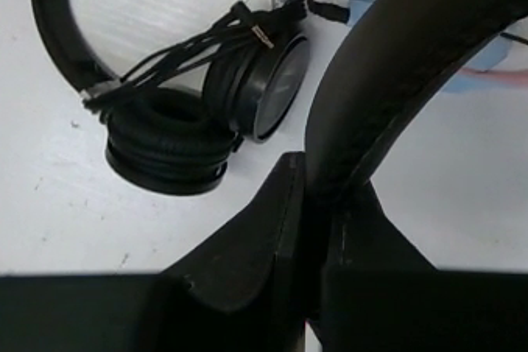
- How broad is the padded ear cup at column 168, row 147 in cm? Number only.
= 6.5
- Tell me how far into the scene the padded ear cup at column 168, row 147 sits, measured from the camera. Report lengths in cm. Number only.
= 31.1
